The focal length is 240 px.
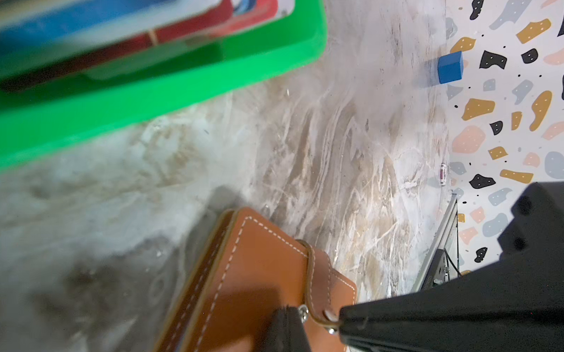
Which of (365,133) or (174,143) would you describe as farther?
(365,133)

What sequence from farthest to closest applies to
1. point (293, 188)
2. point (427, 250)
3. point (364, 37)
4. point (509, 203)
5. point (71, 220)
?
point (509, 203)
point (427, 250)
point (364, 37)
point (293, 188)
point (71, 220)

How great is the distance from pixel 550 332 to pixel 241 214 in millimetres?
98

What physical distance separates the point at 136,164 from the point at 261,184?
51mm

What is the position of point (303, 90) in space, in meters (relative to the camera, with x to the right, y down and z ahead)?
(0.012, -0.044, 0.134)

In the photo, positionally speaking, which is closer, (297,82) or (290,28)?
(290,28)

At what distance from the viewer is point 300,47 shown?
0.225 ft

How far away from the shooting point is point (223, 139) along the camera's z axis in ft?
0.315

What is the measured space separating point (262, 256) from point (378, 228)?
0.506 feet

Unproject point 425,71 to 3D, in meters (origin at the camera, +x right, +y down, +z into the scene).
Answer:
(0.198, -0.134, 0.332)

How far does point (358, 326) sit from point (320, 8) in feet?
0.346

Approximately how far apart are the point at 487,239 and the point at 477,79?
0.343 m

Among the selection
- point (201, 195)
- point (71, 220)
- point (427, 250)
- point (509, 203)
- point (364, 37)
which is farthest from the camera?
point (509, 203)

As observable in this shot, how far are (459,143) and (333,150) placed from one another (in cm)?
53.2

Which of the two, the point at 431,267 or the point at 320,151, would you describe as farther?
the point at 431,267

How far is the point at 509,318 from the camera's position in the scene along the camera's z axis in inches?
2.91

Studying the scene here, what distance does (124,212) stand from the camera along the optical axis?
7.1 cm

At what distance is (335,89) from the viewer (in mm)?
159

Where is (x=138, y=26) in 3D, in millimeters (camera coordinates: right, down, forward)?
(-29, -28, 49)

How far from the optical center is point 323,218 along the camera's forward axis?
0.147 m

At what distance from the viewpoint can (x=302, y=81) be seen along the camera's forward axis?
13.3cm

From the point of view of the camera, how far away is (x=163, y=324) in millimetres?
78

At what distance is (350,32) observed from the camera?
17.4 cm
